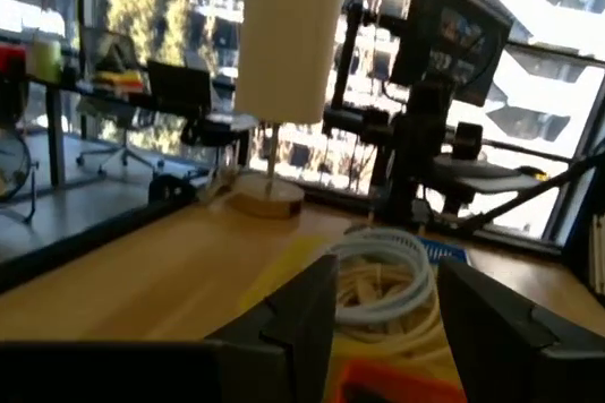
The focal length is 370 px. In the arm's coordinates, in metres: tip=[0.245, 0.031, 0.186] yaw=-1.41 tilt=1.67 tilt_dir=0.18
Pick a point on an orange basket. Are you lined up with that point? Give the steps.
Orange basket: pixel (410, 391)
Spot straight below the gripper: below the picture
Gap right in the picture ≈ 0.066 m
Gap up in the picture ≈ 0.127 m
Picture right, in the arm's axes = (cos(yaw), sin(yaw)) = (cos(-1.41), sin(-1.41)) = (0.160, -0.987)
Picture up, in the arm's axes = (-sin(yaw), cos(yaw)) = (0.987, 0.160)
Move = gap right * picture right + gap up * picture up = 0.066 * (0.160, -0.987) + 0.127 * (0.987, 0.160) = (0.136, -0.045) m
Goal = tip + move = (0.245, 0.031) + (0.136, -0.045) = (0.381, -0.014) m
Distance to move = sqrt(0.136^2 + (-0.045)^2) = 0.143 m
Lined up (within 0.02 m)? 0.143 >= 0.02, so no
